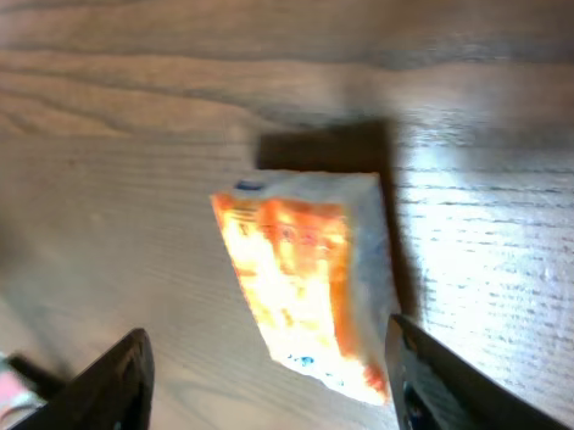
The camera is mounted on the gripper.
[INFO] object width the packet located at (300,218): 5 centimeters
